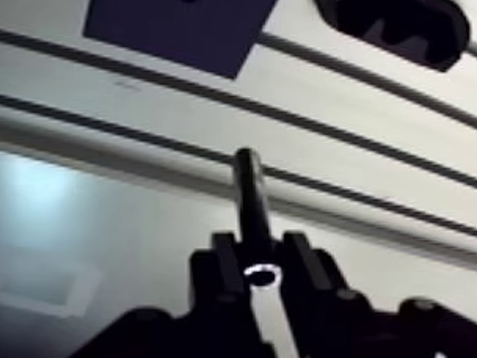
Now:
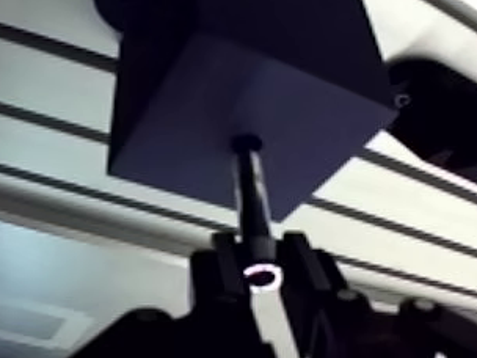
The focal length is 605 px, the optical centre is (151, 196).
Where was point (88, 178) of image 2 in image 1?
[88, 106]
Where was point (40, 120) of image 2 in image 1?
[40, 48]
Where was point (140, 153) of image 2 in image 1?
[106, 8]
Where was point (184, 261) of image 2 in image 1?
[179, 192]
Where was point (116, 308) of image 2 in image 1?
[124, 259]
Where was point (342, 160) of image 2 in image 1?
[269, 2]
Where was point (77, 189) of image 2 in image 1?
[80, 120]
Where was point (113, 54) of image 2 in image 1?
out of view
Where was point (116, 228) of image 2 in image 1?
[115, 161]
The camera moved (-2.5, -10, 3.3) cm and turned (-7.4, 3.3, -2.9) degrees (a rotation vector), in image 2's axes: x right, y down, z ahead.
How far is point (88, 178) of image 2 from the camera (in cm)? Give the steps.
In image 1: (88, 106)
Lens distortion: small
Corrected for the turn = (88, 106) rotated by (7.4, -3.3, 2.9) degrees = (57, 19)
Disparity in y = 19 - 178 = -159 px
Pixels from centre = 19 - 196 = -177 px
Depth = (focal length * move down - pixels from centre * move ahead) / disparity = (605 * (-10) - (-177) * 3.3) / (-159) = (-6050 - (-584.1)) / (-159) = -5465.9 / (-159) = 34.4 cm
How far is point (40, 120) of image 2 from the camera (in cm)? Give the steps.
In image 1: (40, 48)
Lens distortion: too large to triangulate
Depth by eye ~ 30.5 cm
